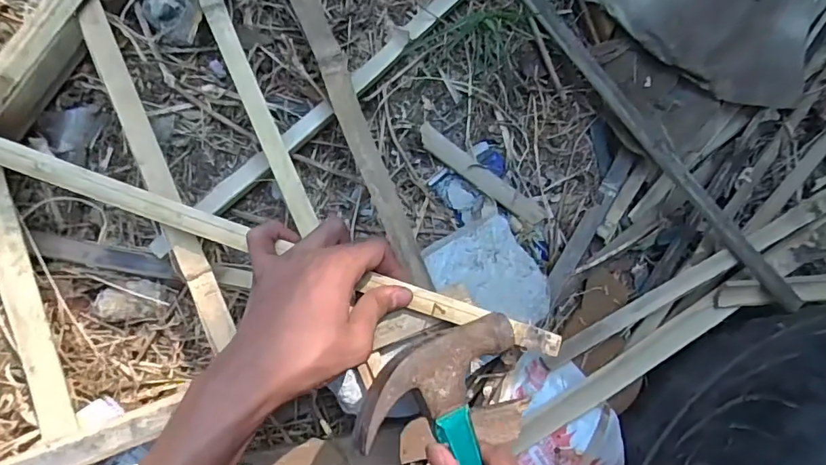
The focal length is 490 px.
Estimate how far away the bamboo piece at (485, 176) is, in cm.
46.8
